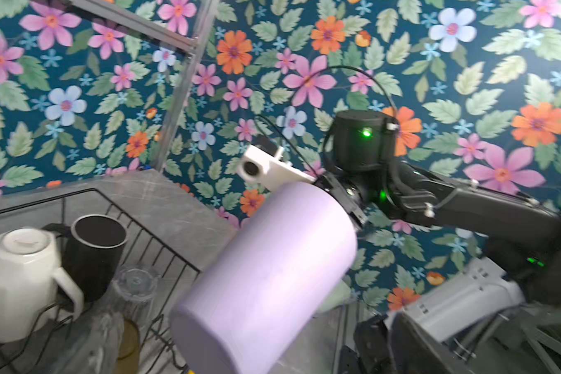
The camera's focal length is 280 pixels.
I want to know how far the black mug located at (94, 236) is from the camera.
The black mug located at (94, 236) sits about 41.0 cm away.
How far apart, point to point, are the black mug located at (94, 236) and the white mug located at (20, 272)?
10.1 cm
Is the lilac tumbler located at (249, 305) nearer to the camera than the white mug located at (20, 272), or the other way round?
The lilac tumbler is the nearer one.
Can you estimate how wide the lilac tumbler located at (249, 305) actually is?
Looks like 6.8 cm.
